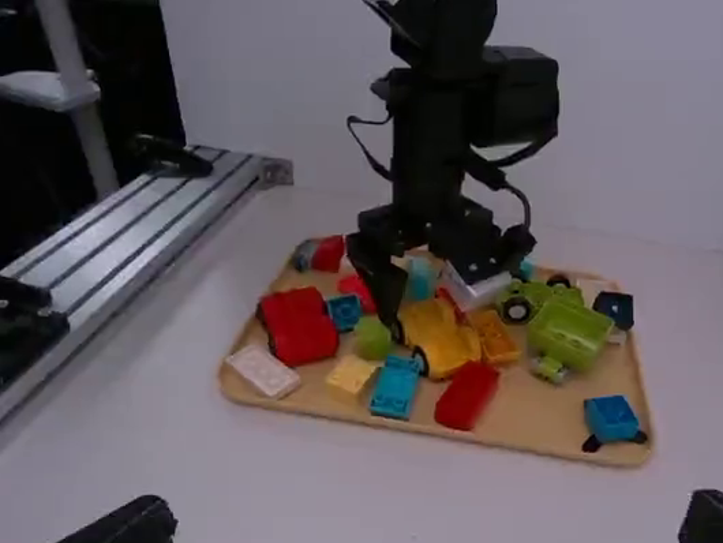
<question>how far is the hand from the wooden tray located at column 534, row 437 at the finger tips
In inches, please. Reply in plain English.</question>
<answer>The wooden tray located at column 534, row 437 lies roughly 14.5 inches from the fingertips.</answer>
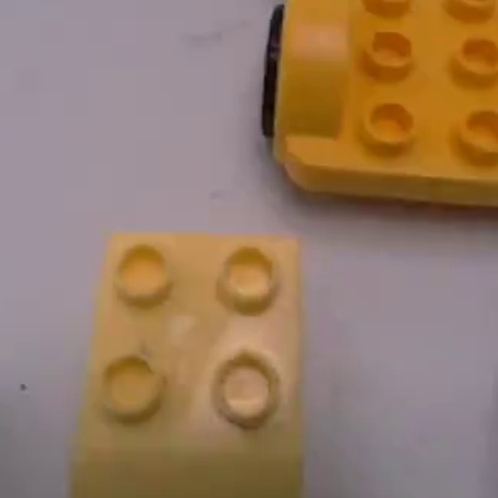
<question>how far is the hand from the studs at the finger tips
In inches, please. Reply in plain English.</question>
<answer>The studs lies roughly 0.7 inches from the fingertips.</answer>
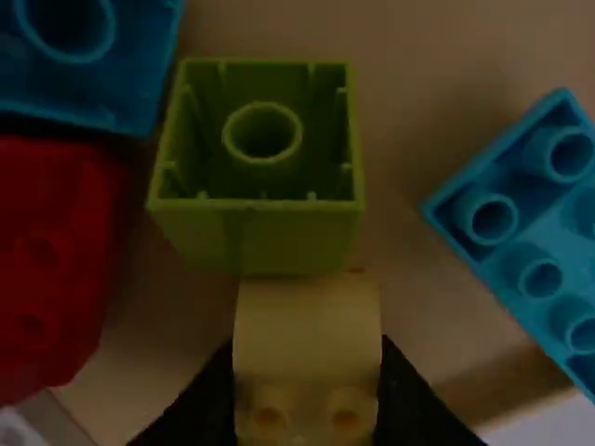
<question>how far is the hand from the open-sided green block located at column 256, row 224 at the finger tips
In inches, please. Reply in plain English.</question>
<answer>The open-sided green block located at column 256, row 224 lies roughly 2.1 inches from the fingertips.</answer>
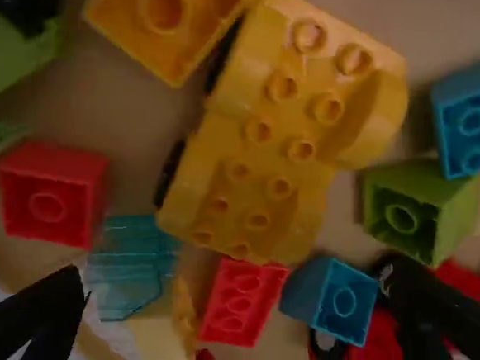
<question>how far is the hand from the yellow car located at column 269, row 145 at the finger tips
In inches, please. Reply in plain English.</question>
<answer>The yellow car located at column 269, row 145 lies roughly 1.7 inches from the fingertips.</answer>
